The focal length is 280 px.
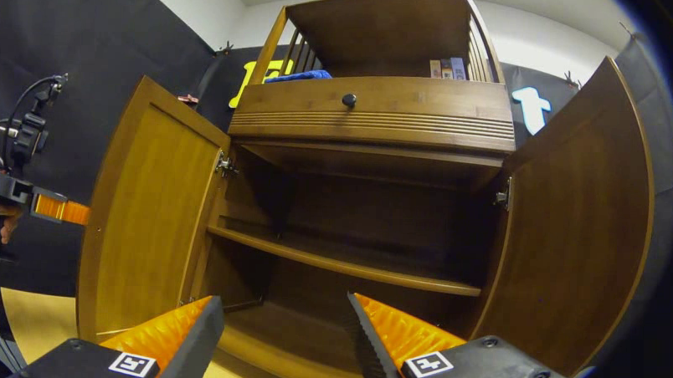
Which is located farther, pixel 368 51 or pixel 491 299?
pixel 368 51

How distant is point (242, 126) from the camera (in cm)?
53.7

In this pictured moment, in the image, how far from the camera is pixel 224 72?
1.266 metres

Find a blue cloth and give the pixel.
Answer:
(302,75)

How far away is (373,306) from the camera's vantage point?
5.39 inches

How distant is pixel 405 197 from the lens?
30.57 inches

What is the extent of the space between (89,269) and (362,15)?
3.333ft

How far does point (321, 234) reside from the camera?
2.675ft

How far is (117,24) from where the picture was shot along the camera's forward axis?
0.634m

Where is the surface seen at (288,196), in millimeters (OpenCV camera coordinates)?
(-151, 26, 845)

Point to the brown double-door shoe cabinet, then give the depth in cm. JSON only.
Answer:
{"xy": [370, 122], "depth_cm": 45.4}

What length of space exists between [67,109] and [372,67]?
1180 mm

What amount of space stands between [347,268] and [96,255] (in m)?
0.403

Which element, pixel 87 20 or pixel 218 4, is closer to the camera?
pixel 87 20

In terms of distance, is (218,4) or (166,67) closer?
(166,67)

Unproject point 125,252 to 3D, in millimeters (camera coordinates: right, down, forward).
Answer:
(-327, 123, 321)

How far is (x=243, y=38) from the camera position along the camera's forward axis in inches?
74.86

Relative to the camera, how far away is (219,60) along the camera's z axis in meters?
1.308

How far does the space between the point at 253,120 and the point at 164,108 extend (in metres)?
0.212
